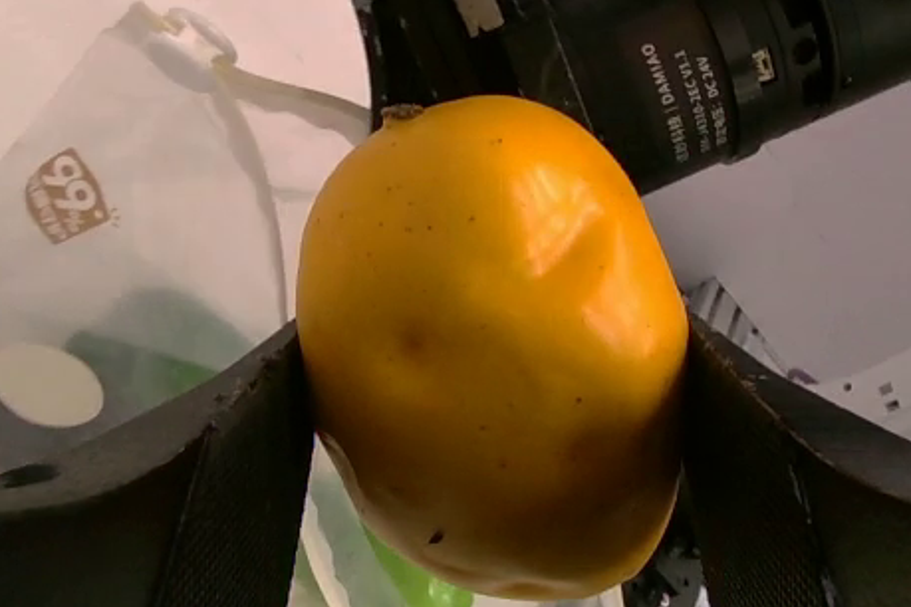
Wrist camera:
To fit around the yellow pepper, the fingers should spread 61 millimetres.
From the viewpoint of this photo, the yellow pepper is 109 millimetres away.
